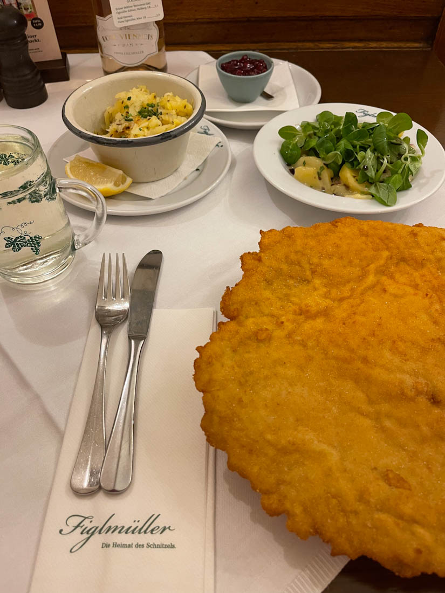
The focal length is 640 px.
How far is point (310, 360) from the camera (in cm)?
45.8
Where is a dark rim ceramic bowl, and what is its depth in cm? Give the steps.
Position in the image: (103, 98)
Endpoints: (61, 113), (204, 98)
Apparent size = sqrt((204 - 61)**2 + (113 - 98)**2) = 144 px
Physical size ~ 14.4 cm
Depth = focal length * physical size / apparent size = 640 * 14.4 / 144 = 64.0 cm
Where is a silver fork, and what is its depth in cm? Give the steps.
Position in the image: (95, 416)
Endpoints: (84, 493), (117, 256)
Apparent size = sqrt((117 - 84)**2 + (493 - 256)**2) = 239 px
Physical size ~ 17.3 cm
Depth = focal length * physical size / apparent size = 640 * 17.3 / 239 = 46.3 cm
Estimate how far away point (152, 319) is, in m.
0.52
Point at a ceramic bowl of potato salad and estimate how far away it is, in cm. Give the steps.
Position in the image: (136, 121)
Endpoints: (61, 114), (194, 125)
Apparent size = sqrt((194 - 61)**2 + (125 - 114)**2) = 133 px
Physical size ~ 13.1 cm
Depth = focal length * physical size / apparent size = 640 * 13.1 / 133 = 63.0 cm
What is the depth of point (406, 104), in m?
0.78
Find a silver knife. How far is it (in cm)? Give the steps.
Position in the image: (125, 409)
Endpoints: (114, 492), (153, 249)
Apparent size = sqrt((153 - 114)**2 + (492 - 249)**2) = 246 px
Physical size ~ 18.5 cm
Depth = focal length * physical size / apparent size = 640 * 18.5 / 246 = 48.1 cm
